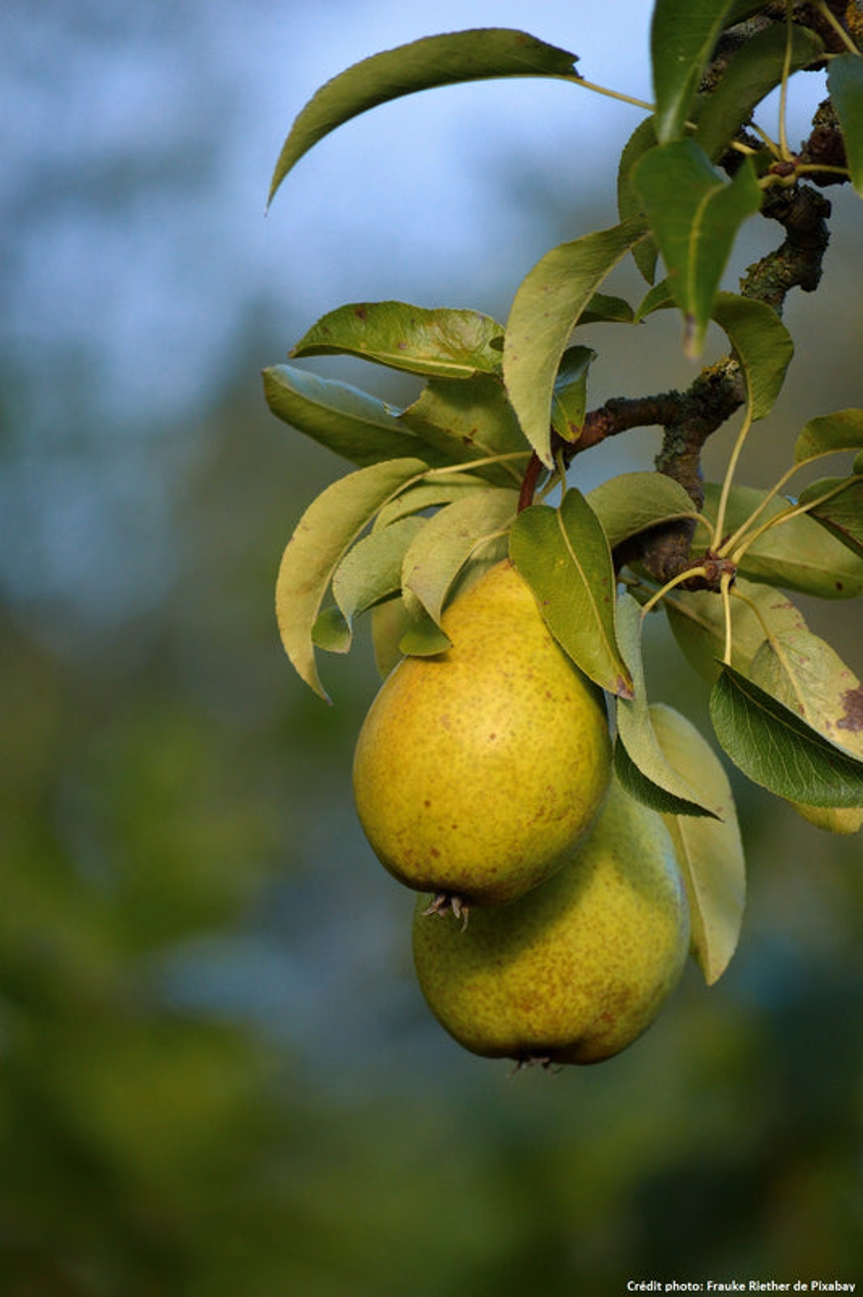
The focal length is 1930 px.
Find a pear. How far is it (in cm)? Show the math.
Pixel: (483, 752)
Edge pixels: (454, 907), (522, 580)
Size in pixels = √((522 − 454)² + (907 − 580)²) = 334 px
True size ≈ 9.0 cm
Distance from the camera = focal length × true size ÷ size in pixels = 1930 × 9.0 ÷ 334 = 52.0 cm
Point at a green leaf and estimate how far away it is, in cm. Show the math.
Pixel: (418, 76)
Edge pixels: (282, 148), (573, 54)
Size in pixels = √((573 − 282)² + (148 − 54)²) = 306 px
True size ≈ 8.1 cm
Distance from the camera = focal length × true size ÷ size in pixels = 1930 × 8.1 ÷ 306 = 51.1 cm
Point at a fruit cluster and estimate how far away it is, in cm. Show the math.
Pixel: (518, 842)
Edge pixels: (455, 599), (586, 1061)
Size in pixels = √((586 − 455)² + (1061 − 599)²) = 480 px
True size ≈ 13.3 cm
Distance from the camera = focal length × true size ÷ size in pixels = 1930 × 13.3 ÷ 480 = 53.5 cm
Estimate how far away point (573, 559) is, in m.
0.528
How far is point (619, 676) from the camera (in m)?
0.510
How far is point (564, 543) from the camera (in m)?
0.532
